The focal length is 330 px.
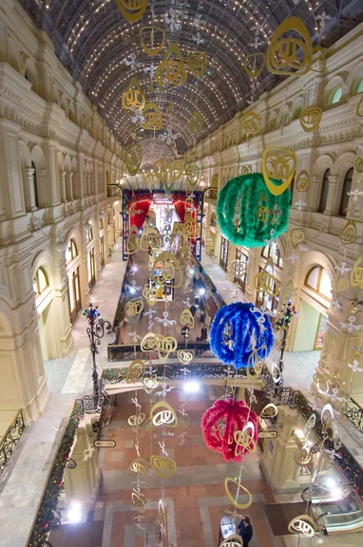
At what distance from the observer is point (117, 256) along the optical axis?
26701mm

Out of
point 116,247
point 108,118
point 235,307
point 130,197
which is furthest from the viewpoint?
point 116,247

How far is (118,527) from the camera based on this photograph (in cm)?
937

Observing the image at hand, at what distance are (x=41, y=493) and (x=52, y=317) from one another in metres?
5.43

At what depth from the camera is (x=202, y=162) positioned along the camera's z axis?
26275 millimetres

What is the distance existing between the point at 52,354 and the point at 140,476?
5065mm

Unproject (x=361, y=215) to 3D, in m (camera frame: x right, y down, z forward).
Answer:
(4.50, -1.46, 8.22)

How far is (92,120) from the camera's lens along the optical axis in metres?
18.2

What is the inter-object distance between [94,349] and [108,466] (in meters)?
5.30

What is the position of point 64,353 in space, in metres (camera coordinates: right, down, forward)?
(-4.16, 2.84, 11.64)

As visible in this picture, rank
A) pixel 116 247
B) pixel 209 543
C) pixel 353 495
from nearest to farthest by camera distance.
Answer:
pixel 353 495
pixel 209 543
pixel 116 247

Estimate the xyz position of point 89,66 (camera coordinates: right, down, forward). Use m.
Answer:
(-4.15, -9.41, 14.84)

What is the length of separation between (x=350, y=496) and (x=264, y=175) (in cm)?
762

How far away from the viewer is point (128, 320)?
15828mm

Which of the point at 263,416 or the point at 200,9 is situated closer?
the point at 263,416

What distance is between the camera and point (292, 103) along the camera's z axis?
1166 centimetres

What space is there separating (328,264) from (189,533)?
8668mm

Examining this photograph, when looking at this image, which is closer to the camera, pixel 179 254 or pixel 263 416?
pixel 263 416

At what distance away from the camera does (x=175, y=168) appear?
669cm

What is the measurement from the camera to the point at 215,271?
74.5ft

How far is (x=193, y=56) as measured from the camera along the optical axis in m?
5.56

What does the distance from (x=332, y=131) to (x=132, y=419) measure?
9728 millimetres

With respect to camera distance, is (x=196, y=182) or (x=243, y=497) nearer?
(x=196, y=182)
